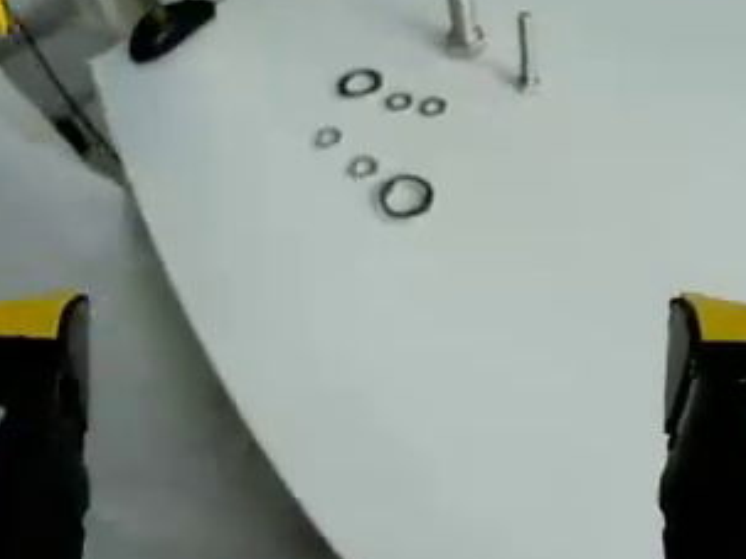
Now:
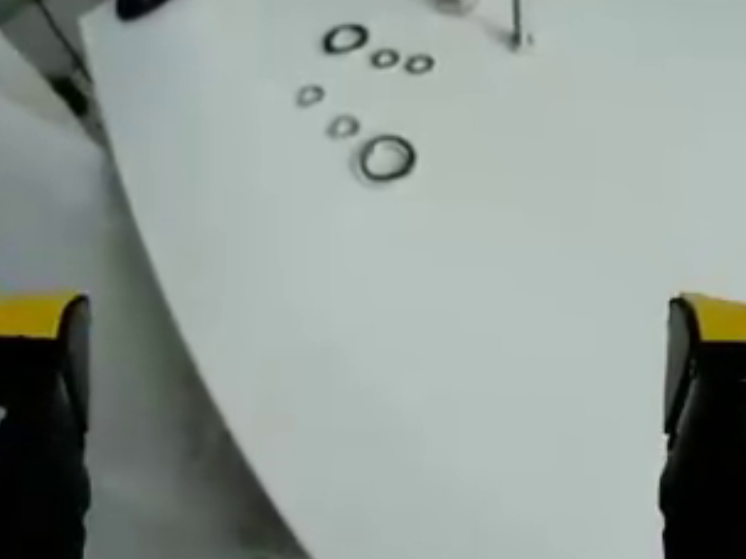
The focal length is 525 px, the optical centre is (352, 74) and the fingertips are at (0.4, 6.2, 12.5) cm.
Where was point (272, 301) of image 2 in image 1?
[297, 330]
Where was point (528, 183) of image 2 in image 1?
[538, 217]
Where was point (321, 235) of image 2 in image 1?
[343, 269]
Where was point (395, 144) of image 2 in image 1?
[413, 183]
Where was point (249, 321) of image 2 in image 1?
[276, 348]
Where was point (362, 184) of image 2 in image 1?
[382, 220]
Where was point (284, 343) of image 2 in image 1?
[309, 368]
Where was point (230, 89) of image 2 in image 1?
[247, 132]
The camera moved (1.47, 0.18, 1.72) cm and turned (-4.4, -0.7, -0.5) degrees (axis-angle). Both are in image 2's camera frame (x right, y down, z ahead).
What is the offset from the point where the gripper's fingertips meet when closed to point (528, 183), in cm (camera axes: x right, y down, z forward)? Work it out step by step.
In image 1: (538, 217)
Lens distortion: too large to triangulate
Depth by eye: about 25.3 cm
Right of the camera: about 8.9 cm
Down from the camera: about 5.5 cm
From the fingertips = (right, down, depth) - fingertips = (8.9, 5.5, 25.3) - (0.4, 6.2, 12.5) = (8.5, -0.7, 12.8) cm
Between the fingers? no
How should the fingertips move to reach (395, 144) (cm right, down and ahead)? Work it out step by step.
In image 1: (413, 183)
Lens distortion: small
With the camera's turn undone = (413, 183) rotated by (4.4, 0.7, 0.5) degrees = (418, 142)
Disparity in x = 418 - 395 = 23 px
Pixels from centre = 418 - 352 = 66 px
Depth = (focal length * move right - pixels from centre * move ahead) / disparity = (525 * 1.47 - 66 * 1.72) / 23 = (771.75 - 113.52) / 23 = 658.23 / 23 = 28.6 cm
Right of the camera = (x - centre x) * depth / focal length = (395 - 352) * 28.6 / 525 = 2.3 cm
Down from the camera = (y - centre y) * depth / focal length = (144 - 74) * 28.6 / 525 = 3.8 cm
From the fingertips = (right, down, depth) - fingertips = (2.3, 3.8, 28.6) - (0.4, 6.2, 12.5) = (1.9, -2.4, 16.1) cm
Between the fingers? no
